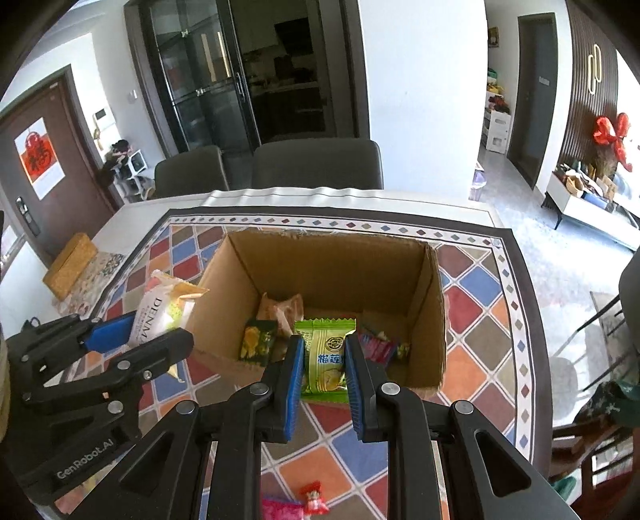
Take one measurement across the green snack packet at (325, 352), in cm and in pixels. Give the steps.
Real span: about 3.6 cm
Endpoints: (325, 318), (326, 392)
Span in pixels = sqrt((326 - 325)^2 + (392 - 318)^2) = 74 px
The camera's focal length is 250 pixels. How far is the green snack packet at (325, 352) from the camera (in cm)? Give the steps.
Depth = focal length * real span / span in pixels = 250 * 3.6 / 74 = 12.2 cm
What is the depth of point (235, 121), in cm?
133.0
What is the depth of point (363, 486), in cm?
20.4
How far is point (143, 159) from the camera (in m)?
1.51
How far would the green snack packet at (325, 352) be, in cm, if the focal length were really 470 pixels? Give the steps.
Depth = focal length * real span / span in pixels = 470 * 3.6 / 74 = 22.9 cm
